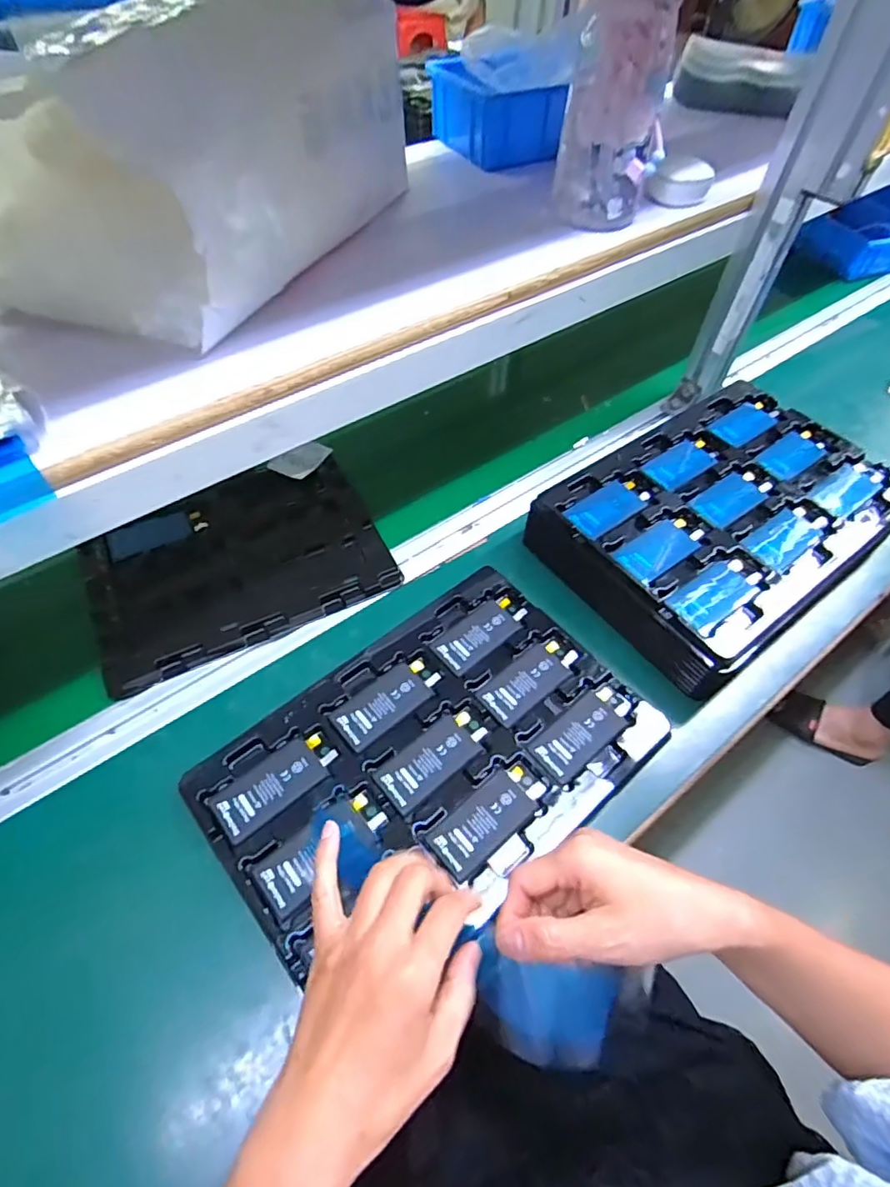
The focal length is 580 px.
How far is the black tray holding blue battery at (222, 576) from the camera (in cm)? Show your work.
Opposite edges: (93, 626), (368, 511)
Actual size: about 30.0 cm
Apparent size = sqrt((368 - 93)^2 + (626 - 511)^2) = 298 px
Depth = focal length * actual size / apparent size = 580 * 30.0 / 298 = 58.4 cm
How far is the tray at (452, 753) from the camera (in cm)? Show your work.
Opposite edges: (244, 901), (594, 658)
Actual size: about 34.4 cm
Apparent size = sqrt((594 - 244)^2 + (901 - 658)^2) = 426 px
Depth = focal length * actual size / apparent size = 580 * 34.4 / 426 = 46.8 cm
